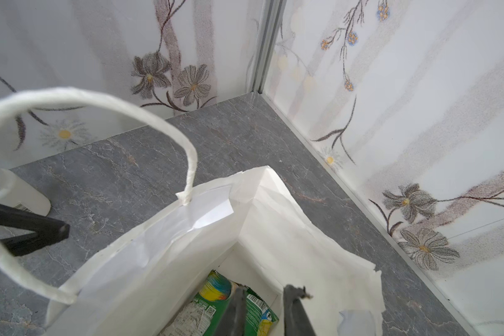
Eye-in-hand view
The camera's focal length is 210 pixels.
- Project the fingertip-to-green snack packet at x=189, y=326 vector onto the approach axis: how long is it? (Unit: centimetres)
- Around 11.0 centimetres to go.
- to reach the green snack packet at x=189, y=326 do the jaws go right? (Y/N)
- N
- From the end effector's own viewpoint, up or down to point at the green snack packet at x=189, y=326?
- Direction: down.
